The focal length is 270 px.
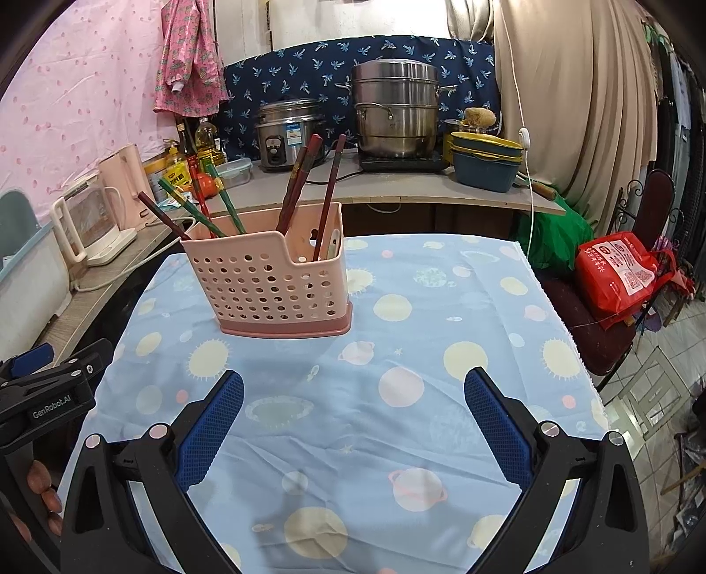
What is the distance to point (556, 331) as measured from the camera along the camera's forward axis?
0.300 metres

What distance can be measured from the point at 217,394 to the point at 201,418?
14mm

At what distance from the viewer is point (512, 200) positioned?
614mm

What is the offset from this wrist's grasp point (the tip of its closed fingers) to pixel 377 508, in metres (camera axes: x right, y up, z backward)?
(0.017, -0.139, -0.048)

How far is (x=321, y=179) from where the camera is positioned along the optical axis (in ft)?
2.458

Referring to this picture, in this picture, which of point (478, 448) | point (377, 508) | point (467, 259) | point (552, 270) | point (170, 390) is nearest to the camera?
point (377, 508)

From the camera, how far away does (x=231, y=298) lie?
30.7 centimetres

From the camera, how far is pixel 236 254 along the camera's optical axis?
262mm

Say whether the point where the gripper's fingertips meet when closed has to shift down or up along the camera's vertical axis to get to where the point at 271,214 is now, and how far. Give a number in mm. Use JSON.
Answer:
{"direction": "up", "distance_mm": 132}

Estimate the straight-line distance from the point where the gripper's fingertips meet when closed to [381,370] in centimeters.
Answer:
16.6

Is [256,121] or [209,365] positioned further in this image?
[256,121]

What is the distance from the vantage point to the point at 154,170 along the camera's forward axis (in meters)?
0.698

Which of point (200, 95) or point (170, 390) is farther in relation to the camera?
point (200, 95)

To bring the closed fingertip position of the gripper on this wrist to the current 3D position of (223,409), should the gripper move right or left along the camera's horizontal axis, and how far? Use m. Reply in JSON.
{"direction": "left", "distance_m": 0.051}

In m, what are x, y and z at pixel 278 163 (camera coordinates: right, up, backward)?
(-0.263, 0.458, -0.836)

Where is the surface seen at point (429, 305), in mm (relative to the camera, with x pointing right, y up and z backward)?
(101, -12, -360)

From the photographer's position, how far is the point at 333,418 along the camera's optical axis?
0.248m

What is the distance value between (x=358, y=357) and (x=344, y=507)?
166 mm

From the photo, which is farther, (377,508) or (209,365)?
(209,365)

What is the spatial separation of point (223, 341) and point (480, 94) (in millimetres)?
1164

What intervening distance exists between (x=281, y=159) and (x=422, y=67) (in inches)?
21.67

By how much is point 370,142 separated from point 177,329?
729 millimetres

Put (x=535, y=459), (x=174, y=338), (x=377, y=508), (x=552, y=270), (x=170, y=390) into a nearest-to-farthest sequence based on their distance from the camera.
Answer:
(x=535, y=459)
(x=377, y=508)
(x=170, y=390)
(x=174, y=338)
(x=552, y=270)

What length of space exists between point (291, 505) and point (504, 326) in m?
0.318

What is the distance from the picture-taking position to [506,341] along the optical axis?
299mm

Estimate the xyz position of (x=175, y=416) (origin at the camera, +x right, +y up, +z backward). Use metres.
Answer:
(-0.209, -0.139, -0.246)

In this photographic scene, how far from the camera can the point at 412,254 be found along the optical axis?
1.508 feet
